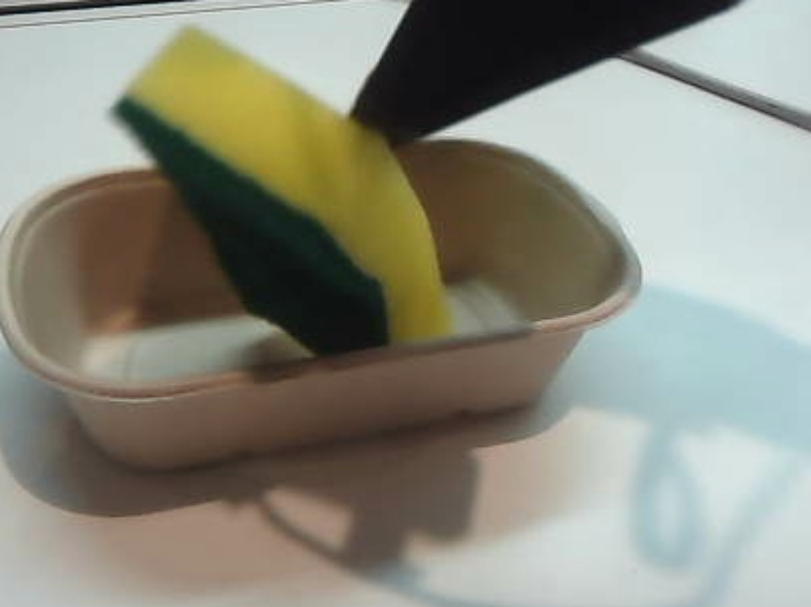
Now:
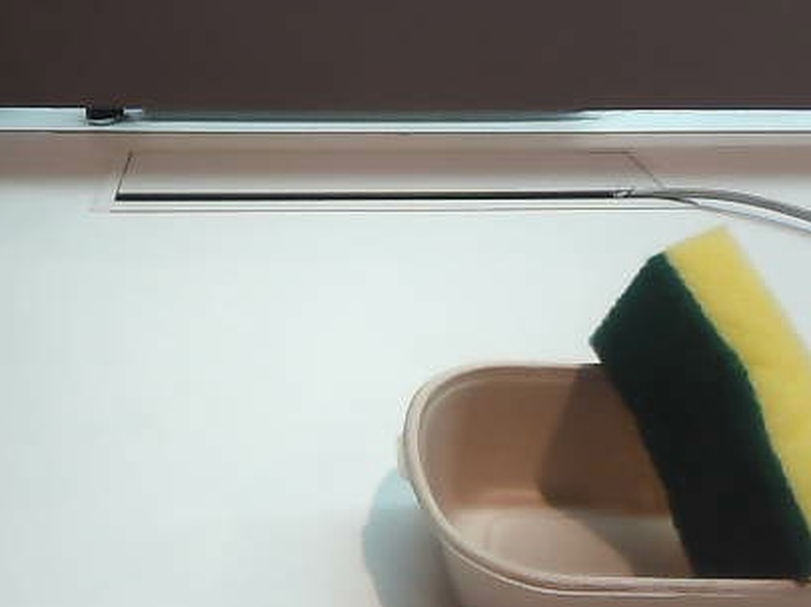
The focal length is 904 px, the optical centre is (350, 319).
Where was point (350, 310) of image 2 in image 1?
out of view
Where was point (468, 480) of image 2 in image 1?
[97, 303]
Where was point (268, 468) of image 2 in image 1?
out of view
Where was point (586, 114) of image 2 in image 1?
out of view
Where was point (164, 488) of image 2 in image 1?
out of view
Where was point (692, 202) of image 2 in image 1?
out of view
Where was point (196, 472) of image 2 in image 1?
out of view
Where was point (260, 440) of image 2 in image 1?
out of view
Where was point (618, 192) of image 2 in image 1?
out of view
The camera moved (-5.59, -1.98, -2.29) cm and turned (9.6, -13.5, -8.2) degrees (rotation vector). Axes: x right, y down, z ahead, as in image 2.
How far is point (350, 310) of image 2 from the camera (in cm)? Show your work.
Match in image 1: out of view, so can't triangulate
Depth ≈ 46.9 cm
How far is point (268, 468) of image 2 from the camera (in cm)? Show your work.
Match in image 1: out of view, so can't triangulate
Depth ≈ 35.7 cm
